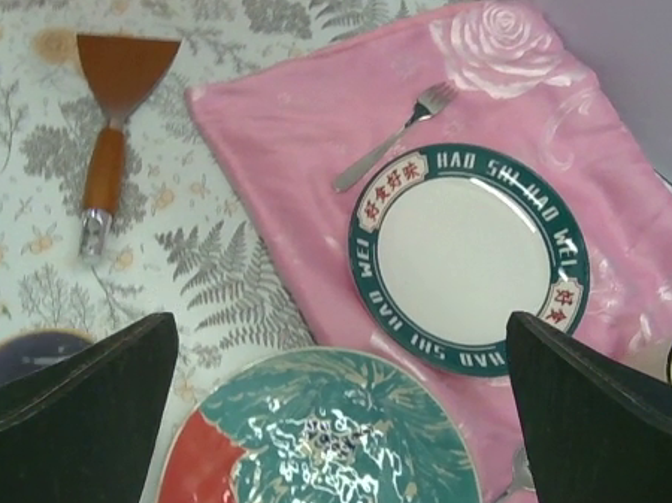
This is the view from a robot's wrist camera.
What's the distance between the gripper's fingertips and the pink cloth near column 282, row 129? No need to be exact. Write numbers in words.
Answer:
thirty-eight centimetres
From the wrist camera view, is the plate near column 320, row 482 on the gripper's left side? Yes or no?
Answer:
yes
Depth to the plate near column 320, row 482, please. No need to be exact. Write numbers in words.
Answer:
forty centimetres
